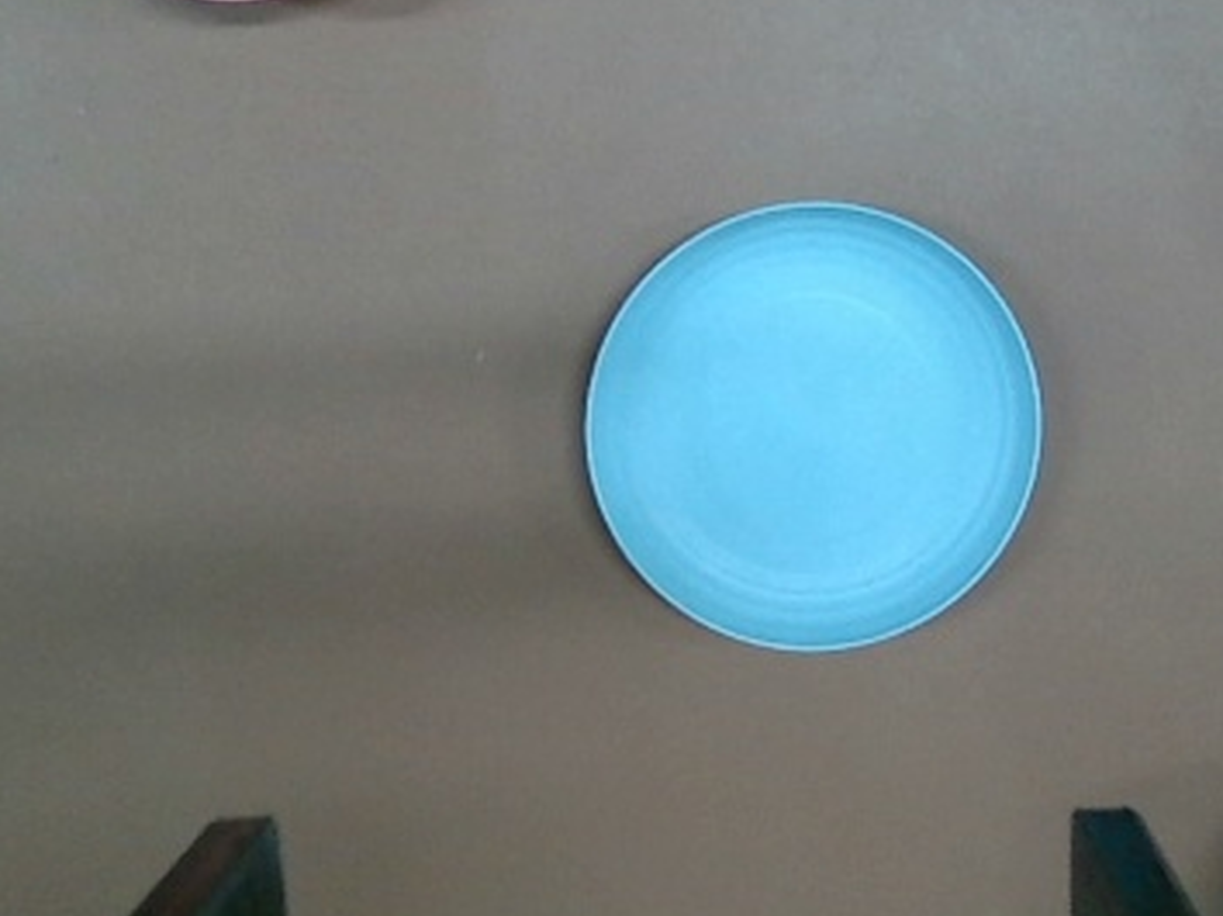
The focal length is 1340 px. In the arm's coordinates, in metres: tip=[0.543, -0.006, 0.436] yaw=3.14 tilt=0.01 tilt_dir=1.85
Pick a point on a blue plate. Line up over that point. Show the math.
Blue plate: pixel (813, 399)
Going straight down, the gripper lands at: (734, 351)
Gap right in the image ≈ 0.035 m
Gap up in the image ≈ -0.022 m
Image right, in the arm's axes = (cos(yaw), sin(yaw)) = (cos(3.14), sin(3.14)) = (-1.000, 0.002)
Image up, in the arm's axes = (-sin(yaw), cos(yaw)) = (-0.002, -1.000)
Move = gap right × image right + gap up × image up = 0.035 × (-1.000, 0.002) + (-0.022) × (-0.002, -1.000) = (-0.035, 0.022) m
Target = tip + move = (0.543, -0.006) + (-0.035, 0.022) = (0.508, 0.016) m
Length of the move = √((-0.035)² + 0.022²) = 0.041 m
Lined up before moving (within 0.02 m)? 0.041 ≥ 0.02, so no
